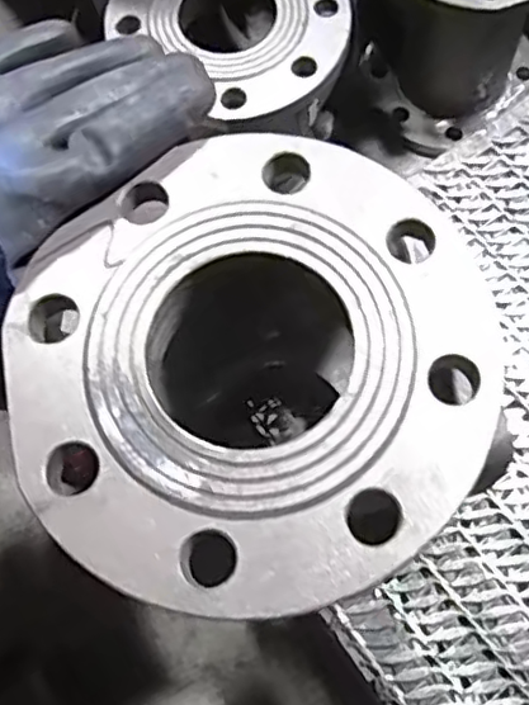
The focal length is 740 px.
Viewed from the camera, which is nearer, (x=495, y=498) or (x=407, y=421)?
(x=407, y=421)

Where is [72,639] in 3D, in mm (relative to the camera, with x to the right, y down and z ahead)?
(-165, 249, 670)

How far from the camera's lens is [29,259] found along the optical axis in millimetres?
315

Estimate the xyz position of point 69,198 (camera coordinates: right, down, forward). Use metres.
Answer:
(-0.078, -0.062, 0.304)

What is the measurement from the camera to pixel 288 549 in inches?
10.56

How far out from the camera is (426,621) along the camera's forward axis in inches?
18.17

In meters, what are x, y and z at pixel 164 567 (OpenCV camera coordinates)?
(-0.035, 0.076, 0.270)

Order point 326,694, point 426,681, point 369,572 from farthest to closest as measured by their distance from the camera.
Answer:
point 326,694
point 426,681
point 369,572

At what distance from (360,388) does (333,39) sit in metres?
0.387

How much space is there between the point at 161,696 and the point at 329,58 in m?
0.546

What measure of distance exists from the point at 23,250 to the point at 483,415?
19.3 cm

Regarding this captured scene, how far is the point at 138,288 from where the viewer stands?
302 millimetres

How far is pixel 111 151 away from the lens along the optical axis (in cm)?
30.5

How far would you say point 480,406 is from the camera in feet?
0.908

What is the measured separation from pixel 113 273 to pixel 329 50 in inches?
13.63

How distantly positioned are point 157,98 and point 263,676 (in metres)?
0.512

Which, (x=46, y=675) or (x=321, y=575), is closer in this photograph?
(x=321, y=575)

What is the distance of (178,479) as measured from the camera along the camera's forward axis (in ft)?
0.910

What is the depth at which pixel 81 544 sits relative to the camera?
10.76 inches

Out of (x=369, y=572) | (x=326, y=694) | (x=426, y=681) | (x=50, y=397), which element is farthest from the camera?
(x=326, y=694)

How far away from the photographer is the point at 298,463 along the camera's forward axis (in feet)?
0.901

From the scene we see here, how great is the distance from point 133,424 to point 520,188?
38.9 centimetres

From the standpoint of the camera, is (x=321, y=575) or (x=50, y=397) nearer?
(x=321, y=575)
